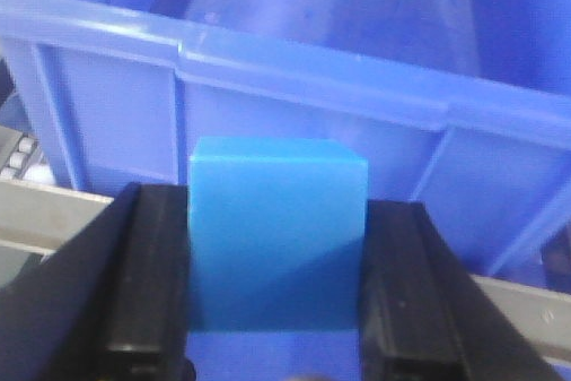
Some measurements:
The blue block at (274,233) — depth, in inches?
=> 4.1 in
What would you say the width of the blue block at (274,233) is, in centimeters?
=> 3.3 cm
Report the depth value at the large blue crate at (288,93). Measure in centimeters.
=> 26.2 cm
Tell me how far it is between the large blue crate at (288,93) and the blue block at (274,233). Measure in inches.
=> 6.3 in
